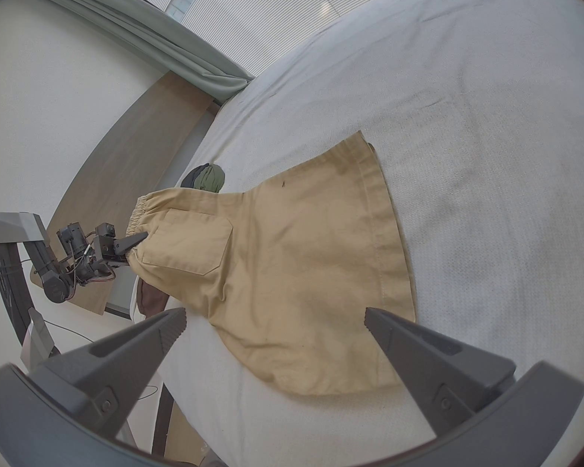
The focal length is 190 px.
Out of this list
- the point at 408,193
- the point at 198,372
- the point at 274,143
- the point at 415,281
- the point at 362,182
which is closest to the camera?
the point at 415,281

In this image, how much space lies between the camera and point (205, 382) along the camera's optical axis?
22.4 centimetres

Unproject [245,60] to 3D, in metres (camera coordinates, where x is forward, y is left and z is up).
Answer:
(0.935, 0.280, 1.121)

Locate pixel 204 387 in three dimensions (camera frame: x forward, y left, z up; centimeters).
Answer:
(22.1, 11.8, -22.4)

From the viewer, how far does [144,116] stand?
781 millimetres

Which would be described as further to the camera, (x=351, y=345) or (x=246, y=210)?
(x=246, y=210)

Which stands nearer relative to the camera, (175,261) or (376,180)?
(376,180)

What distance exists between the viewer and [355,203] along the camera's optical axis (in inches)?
7.64

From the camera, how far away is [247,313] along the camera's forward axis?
0.713 ft

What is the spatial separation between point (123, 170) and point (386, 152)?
3.607 feet

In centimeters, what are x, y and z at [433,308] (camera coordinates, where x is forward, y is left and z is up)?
(11.9, -10.1, -5.5)

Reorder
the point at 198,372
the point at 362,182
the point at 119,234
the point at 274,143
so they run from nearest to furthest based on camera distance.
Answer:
the point at 362,182 < the point at 198,372 < the point at 274,143 < the point at 119,234

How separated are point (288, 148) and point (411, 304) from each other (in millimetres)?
297

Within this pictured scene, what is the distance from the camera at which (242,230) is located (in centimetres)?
29.7

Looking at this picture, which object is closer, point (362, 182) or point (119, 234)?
point (362, 182)

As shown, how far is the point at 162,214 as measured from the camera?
310 millimetres

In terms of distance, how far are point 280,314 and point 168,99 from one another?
1368 millimetres

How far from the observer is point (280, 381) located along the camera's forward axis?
154 mm

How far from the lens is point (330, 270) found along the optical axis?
0.609 ft

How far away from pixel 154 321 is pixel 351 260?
6.10 inches

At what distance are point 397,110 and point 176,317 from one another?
0.960 ft

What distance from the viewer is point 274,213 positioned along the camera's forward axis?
26.1cm

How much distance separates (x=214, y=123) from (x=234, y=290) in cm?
111.4
